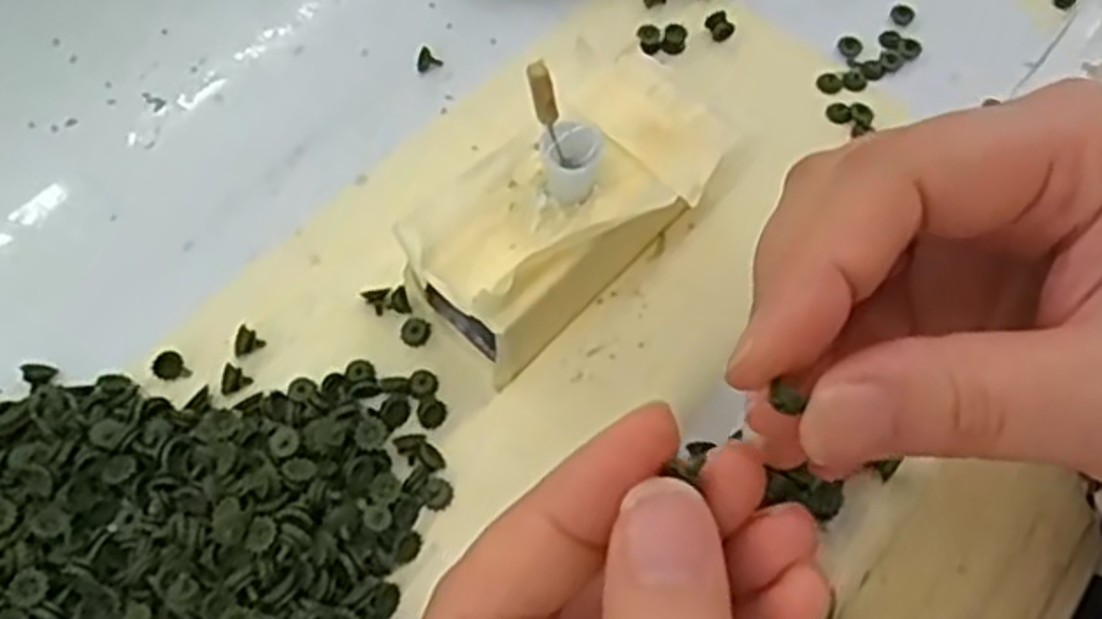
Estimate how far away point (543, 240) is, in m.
0.235
